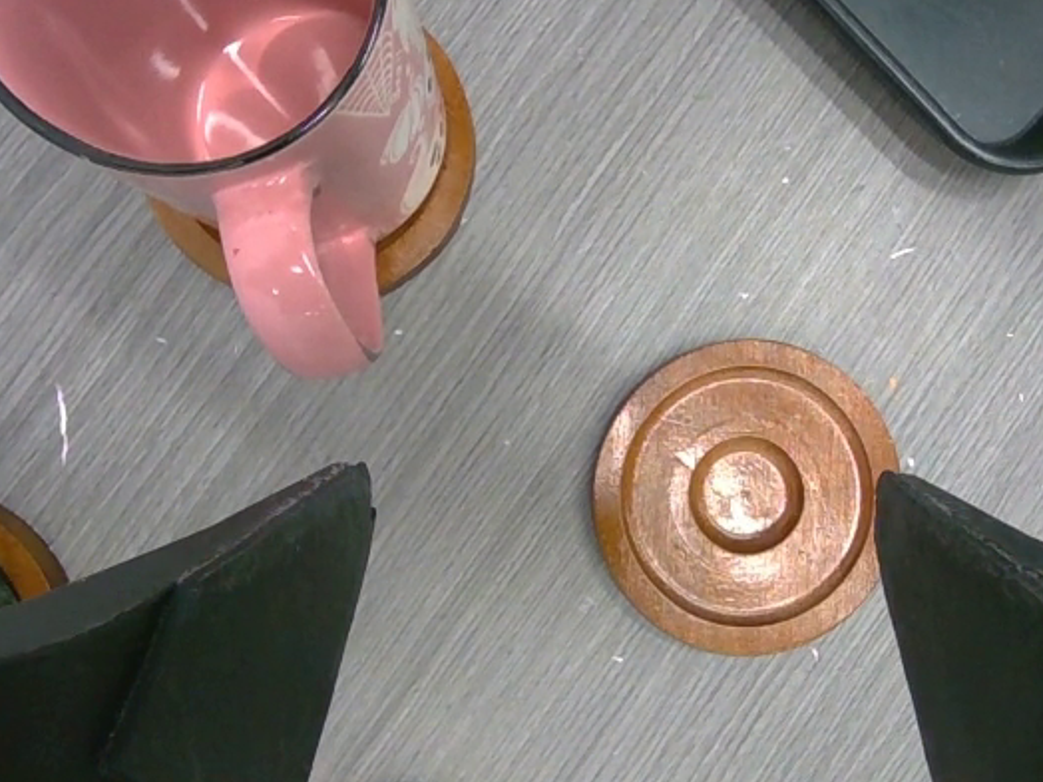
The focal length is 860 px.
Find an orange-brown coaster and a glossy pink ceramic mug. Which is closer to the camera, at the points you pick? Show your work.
Orange-brown coaster: pixel (749, 454), depth ~ 30.3 cm
Glossy pink ceramic mug: pixel (192, 32), depth ~ 25.6 cm
Comparison: 25.6 < 30.3
Answer: glossy pink ceramic mug
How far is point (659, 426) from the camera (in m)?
0.297
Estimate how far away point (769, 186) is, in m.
0.313
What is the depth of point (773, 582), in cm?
30.0
